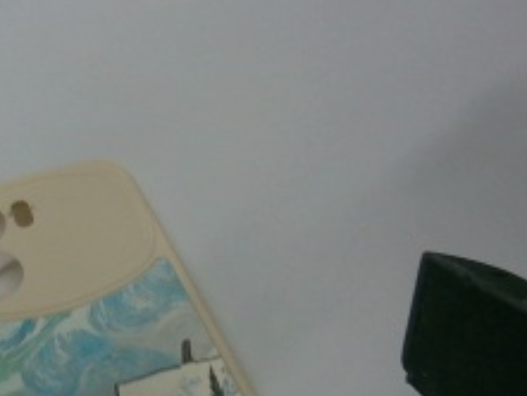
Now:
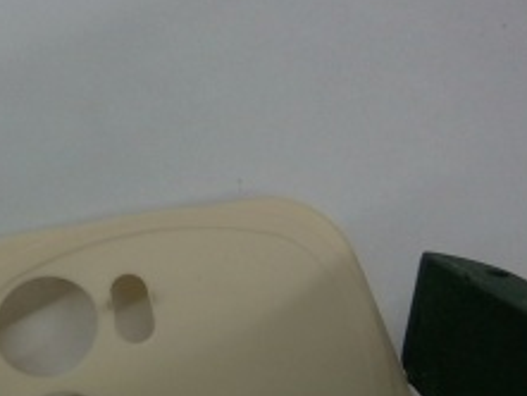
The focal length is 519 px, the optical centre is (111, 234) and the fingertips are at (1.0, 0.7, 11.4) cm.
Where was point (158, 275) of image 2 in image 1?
[34, 199]
